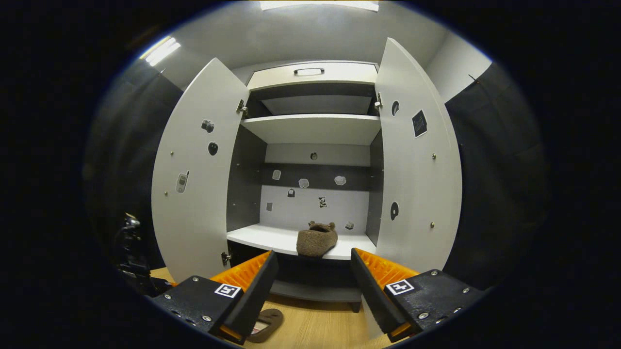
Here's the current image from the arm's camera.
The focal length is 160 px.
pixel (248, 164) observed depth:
23.6 inches
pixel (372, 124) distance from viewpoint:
18.1 inches
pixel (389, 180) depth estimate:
13.5 inches
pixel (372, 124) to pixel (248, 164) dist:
19.9 inches
